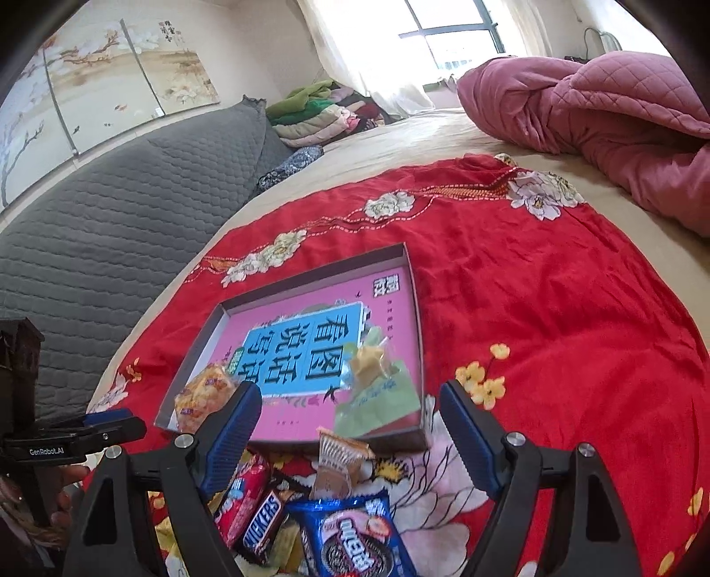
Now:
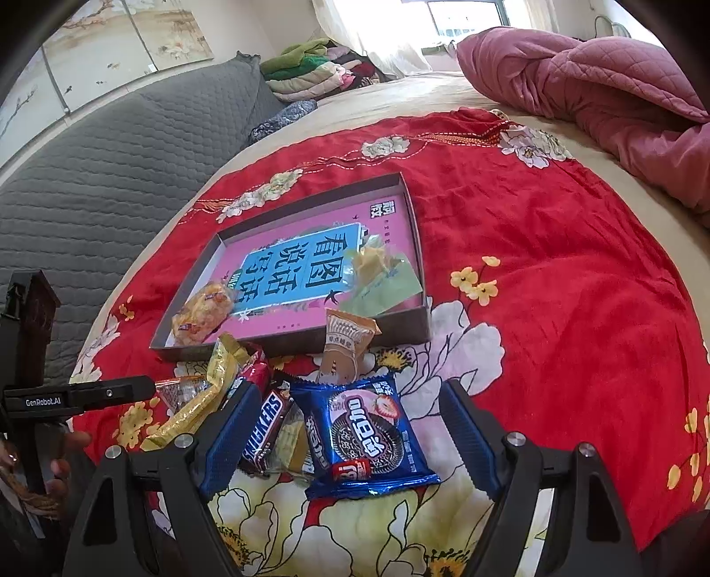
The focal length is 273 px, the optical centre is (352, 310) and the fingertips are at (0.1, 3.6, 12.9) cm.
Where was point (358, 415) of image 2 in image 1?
[349, 535]
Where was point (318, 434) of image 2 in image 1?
[311, 550]
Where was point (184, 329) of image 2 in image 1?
[186, 414]
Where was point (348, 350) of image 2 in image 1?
[341, 473]
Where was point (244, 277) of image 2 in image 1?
[246, 358]
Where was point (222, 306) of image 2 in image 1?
[222, 392]
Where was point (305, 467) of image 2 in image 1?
[300, 569]
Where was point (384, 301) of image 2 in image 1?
[381, 415]
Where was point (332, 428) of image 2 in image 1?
[323, 547]
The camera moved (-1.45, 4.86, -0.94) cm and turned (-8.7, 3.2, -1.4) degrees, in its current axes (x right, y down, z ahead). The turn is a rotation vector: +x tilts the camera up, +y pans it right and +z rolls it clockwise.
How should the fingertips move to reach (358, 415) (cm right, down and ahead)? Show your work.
Match in image 1: (349, 535)
Lens distortion: too large to triangulate
Estimated depth: about 13.7 cm
Right of the camera: about 0.3 cm
Down from the camera: about 5.6 cm
From the fingertips = (right, down, depth) - fingertips = (0.3, 5.6, 13.7) - (0.1, 3.6, 12.9) = (0.2, 2.0, 0.8) cm
Between the fingers? no
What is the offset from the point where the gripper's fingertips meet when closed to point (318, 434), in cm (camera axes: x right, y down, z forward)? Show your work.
Match in image 1: (311, 550)
Lens distortion: too large to triangulate
Estimated depth: about 13.2 cm
Right of the camera: about -1.7 cm
Down from the camera: about 6.5 cm
From the fingertips = (right, down, depth) - fingertips = (-1.7, 6.5, 13.2) - (0.1, 3.6, 12.9) = (-1.8, 2.9, 0.3) cm
Between the fingers? no
